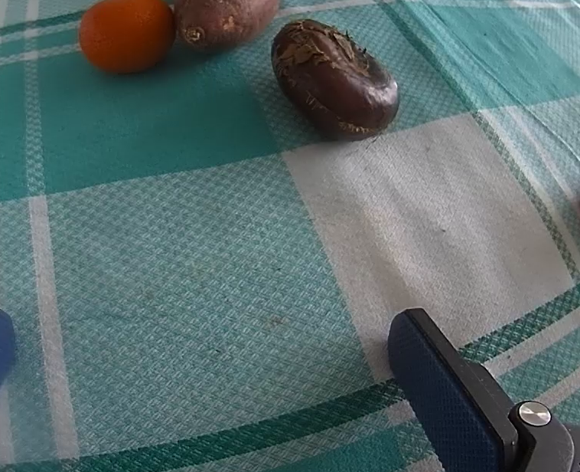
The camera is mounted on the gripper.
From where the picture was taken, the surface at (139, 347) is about 11 centimeters away.
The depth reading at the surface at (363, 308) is 12 centimeters.
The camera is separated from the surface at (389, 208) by 14 centimeters.
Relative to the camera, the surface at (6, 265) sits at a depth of 11 centimeters.
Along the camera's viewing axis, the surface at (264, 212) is 14 centimeters out.
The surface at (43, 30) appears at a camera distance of 16 centimeters.
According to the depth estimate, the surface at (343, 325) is 12 centimeters from the camera.
